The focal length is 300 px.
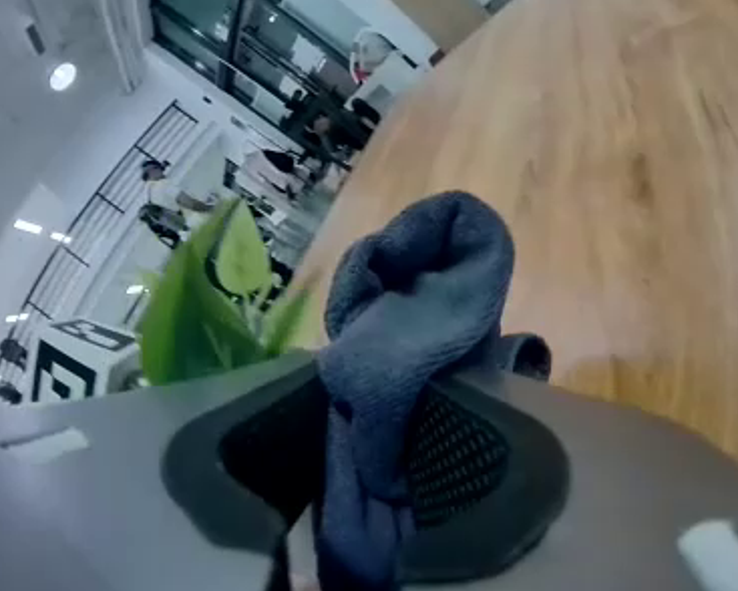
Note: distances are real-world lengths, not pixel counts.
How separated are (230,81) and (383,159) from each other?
6048 mm

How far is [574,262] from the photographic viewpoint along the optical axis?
0.170 m

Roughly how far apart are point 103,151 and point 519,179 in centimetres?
795.7

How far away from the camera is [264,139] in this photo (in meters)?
5.544

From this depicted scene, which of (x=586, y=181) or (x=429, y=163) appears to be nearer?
(x=586, y=181)

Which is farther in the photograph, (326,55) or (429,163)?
(326,55)

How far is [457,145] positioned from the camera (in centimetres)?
36.1

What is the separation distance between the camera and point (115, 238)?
5160 millimetres

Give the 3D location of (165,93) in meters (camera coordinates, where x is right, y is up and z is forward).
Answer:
(-4.887, 4.345, 5.197)

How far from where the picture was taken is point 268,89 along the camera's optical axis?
4353mm

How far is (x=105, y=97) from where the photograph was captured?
176.32 inches

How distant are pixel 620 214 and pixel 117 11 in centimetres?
695.6

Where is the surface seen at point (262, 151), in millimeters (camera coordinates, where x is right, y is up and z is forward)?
(-2158, 2732, 5305)

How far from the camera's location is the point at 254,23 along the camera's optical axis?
9.995ft

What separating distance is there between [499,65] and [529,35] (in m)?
0.068

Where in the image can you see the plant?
(204,290)

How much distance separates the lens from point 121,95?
470.7 centimetres
